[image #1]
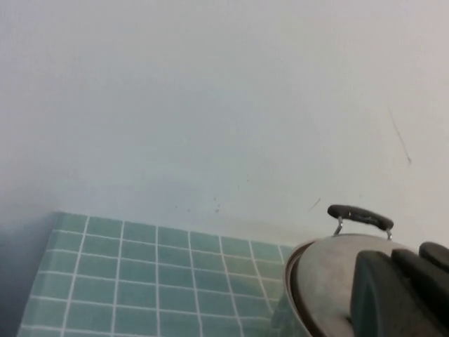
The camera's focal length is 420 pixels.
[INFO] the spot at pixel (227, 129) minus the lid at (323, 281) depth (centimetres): 18.5
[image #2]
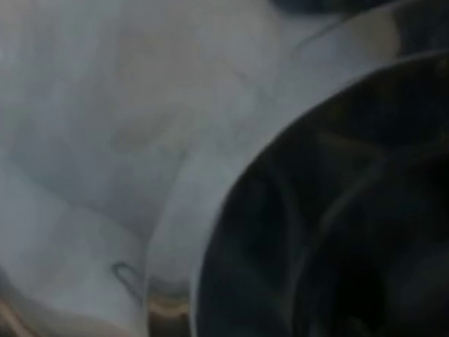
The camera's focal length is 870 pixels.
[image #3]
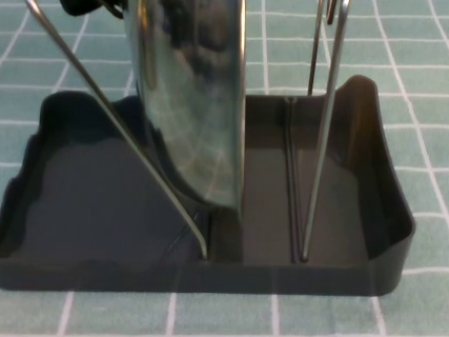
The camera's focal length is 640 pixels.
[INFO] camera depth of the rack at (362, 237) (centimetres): 36.1
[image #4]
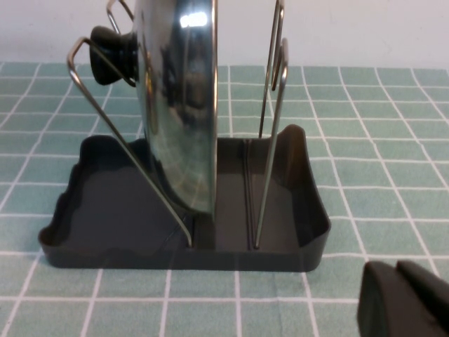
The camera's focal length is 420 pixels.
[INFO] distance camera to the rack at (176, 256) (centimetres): 31.7
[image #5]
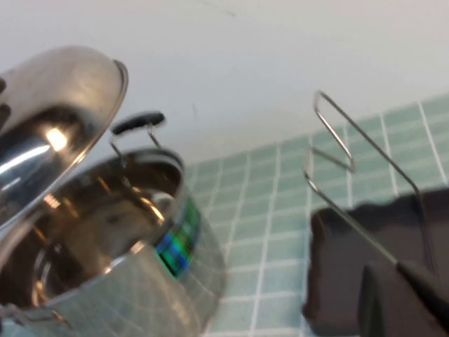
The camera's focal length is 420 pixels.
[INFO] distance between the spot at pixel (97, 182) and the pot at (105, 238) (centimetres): 7.4
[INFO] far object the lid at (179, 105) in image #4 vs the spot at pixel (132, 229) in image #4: spot at pixel (132, 229) in image #4
